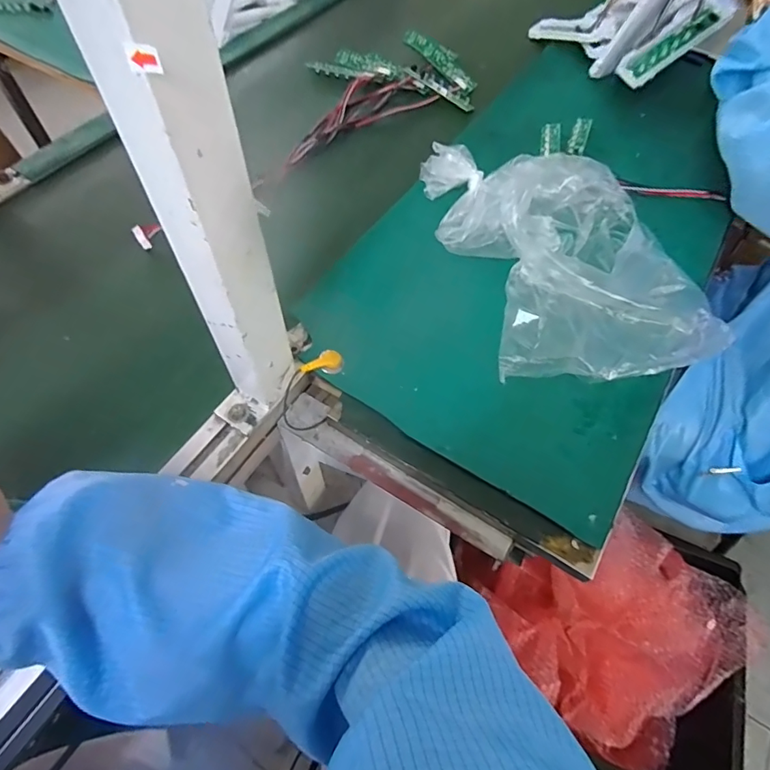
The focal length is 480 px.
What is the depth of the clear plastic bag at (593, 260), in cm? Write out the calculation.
Opposite edges: (433, 144), (729, 341)
Actual size ≈ 36.6 cm
Size in the image = √((729 − 433)² + (341 − 144)²) = 356 px
Depth = focal length × actual size ÷ size in the image = 480 × 36.6 ÷ 356 = 49.3 cm
